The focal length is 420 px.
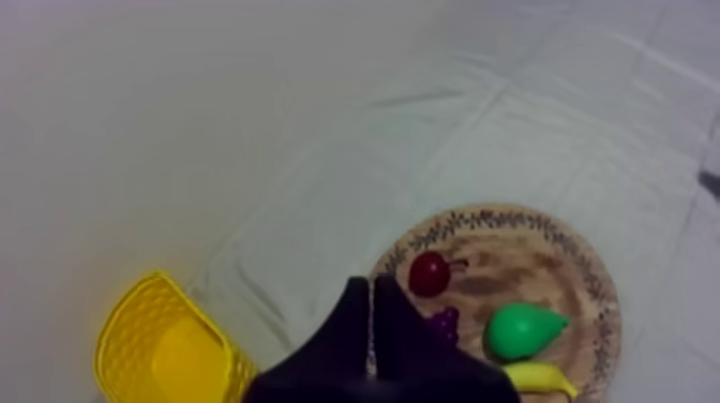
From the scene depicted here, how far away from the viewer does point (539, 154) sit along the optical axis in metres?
0.560

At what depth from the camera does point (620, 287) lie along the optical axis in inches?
16.98

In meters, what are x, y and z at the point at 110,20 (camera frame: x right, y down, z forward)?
(-0.285, -0.211, 0.378)

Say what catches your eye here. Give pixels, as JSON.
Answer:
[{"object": "grapes", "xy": [445, 323]}]

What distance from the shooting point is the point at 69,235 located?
0.442 meters

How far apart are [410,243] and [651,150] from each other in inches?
15.51

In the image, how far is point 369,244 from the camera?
570mm

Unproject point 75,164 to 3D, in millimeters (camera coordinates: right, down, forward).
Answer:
(-346, -49, 416)

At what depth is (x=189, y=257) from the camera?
0.607 m

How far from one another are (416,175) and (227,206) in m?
0.291

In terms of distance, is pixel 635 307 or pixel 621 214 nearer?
pixel 635 307

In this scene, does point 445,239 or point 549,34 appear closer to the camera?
point 445,239

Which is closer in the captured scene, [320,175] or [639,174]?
[639,174]

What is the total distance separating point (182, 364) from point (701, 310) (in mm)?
724

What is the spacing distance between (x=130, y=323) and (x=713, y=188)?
878 millimetres

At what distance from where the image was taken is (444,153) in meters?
0.610

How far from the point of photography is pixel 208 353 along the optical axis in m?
0.551

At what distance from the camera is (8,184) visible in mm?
356
